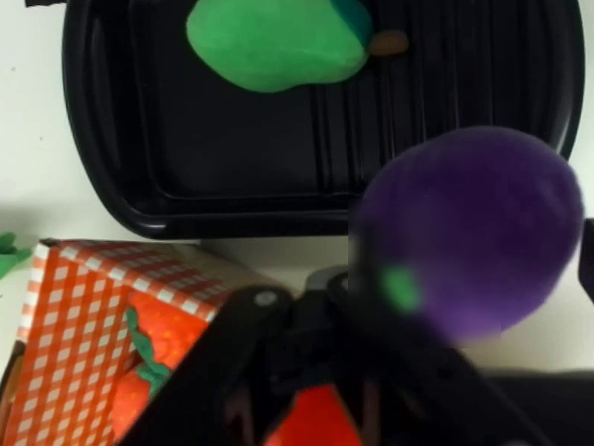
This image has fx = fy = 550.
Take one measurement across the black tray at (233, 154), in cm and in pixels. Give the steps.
Physical size: about 25.1 cm
Edge pixels: (66, 103), (583, 42)
Size in the image = sqrt((583 - 66)^2 + (103 - 42)^2) = 521 px
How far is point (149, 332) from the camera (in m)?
0.262
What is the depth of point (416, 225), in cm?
14.3
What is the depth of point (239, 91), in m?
0.294
